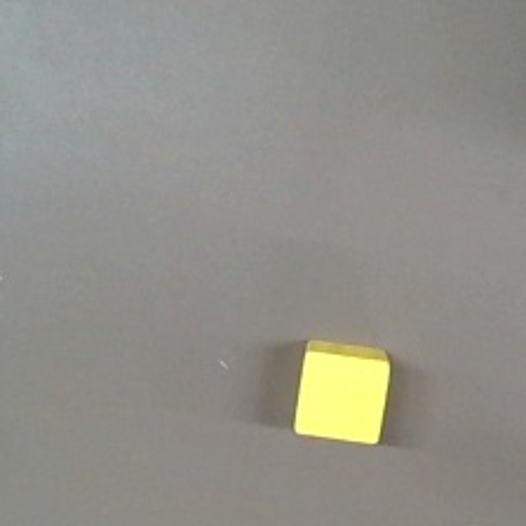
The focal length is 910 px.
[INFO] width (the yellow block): 1.9 inches
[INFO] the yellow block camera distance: 20.6 inches
